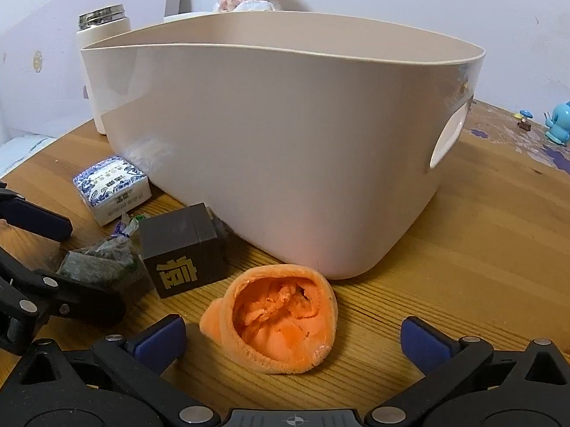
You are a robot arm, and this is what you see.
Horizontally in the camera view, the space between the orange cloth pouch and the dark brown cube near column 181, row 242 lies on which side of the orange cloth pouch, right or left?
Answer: left
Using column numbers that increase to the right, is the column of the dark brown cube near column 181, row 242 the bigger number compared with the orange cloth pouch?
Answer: no
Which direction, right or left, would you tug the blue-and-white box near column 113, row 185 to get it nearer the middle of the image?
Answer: right
